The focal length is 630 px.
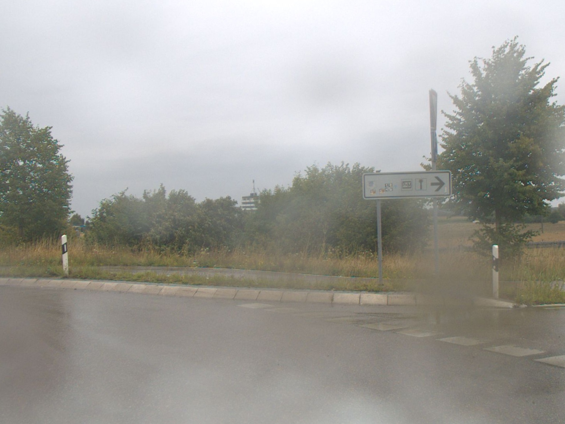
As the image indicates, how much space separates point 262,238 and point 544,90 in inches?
437

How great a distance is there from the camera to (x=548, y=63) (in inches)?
730

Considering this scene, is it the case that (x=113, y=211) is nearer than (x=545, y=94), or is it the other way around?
(x=545, y=94)

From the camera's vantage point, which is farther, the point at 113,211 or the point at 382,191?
the point at 113,211

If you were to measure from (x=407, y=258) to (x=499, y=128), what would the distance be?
4468mm

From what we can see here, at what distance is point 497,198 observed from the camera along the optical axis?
18.8 meters

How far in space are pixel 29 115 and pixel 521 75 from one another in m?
20.3

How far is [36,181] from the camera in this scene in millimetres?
27282

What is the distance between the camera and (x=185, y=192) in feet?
111

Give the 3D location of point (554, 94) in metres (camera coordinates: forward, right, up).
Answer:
(18.08, 7.83, 3.23)

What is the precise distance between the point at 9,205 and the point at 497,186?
19629 millimetres

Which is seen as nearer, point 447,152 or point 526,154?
point 526,154

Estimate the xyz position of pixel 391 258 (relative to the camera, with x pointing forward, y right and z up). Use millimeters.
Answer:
(18547, 3198, -1305)

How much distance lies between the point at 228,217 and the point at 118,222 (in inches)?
233

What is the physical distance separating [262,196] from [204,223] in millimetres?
2569

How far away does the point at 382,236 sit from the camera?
22106 millimetres

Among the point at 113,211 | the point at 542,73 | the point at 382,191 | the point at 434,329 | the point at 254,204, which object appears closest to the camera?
the point at 434,329

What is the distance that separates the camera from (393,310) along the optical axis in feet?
34.9

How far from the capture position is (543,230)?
18.7 m

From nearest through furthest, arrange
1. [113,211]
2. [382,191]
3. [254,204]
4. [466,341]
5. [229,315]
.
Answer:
[466,341] → [229,315] → [382,191] → [254,204] → [113,211]

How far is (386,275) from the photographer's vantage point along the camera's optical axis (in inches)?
645

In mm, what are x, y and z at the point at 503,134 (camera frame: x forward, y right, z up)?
(18189, 6396, 2124)

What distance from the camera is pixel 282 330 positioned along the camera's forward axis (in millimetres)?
8817
